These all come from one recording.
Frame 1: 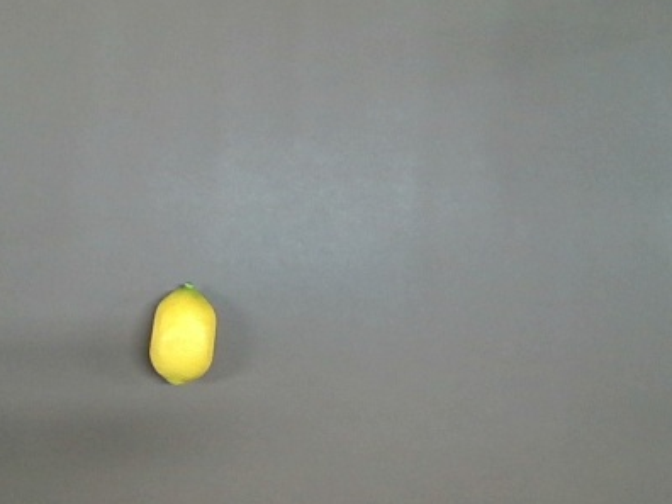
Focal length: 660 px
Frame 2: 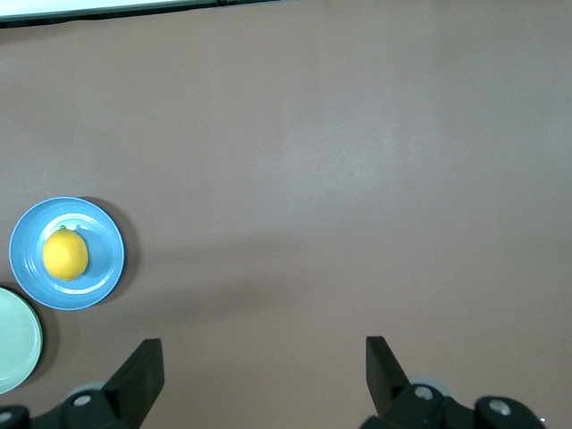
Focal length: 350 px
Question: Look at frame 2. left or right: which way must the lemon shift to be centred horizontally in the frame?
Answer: right

